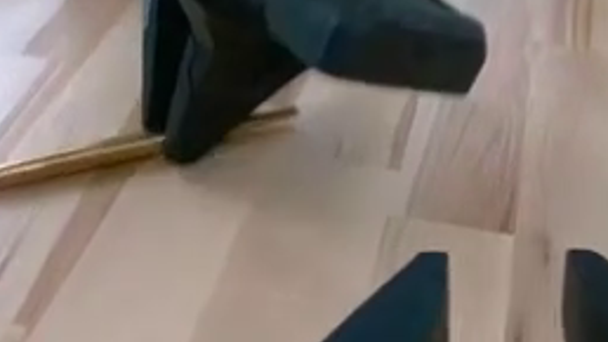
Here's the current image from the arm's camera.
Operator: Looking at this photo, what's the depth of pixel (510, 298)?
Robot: That's 23.7 centimeters.
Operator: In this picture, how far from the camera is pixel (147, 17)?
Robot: 27.5 centimeters, roughly.
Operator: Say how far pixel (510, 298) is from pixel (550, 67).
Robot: They're about 13.0 centimeters apart.
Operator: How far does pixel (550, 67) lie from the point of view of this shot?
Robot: I'd say 32.4 centimeters.
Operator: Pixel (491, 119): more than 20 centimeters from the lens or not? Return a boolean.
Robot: true
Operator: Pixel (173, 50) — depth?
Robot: About 27.6 centimeters.
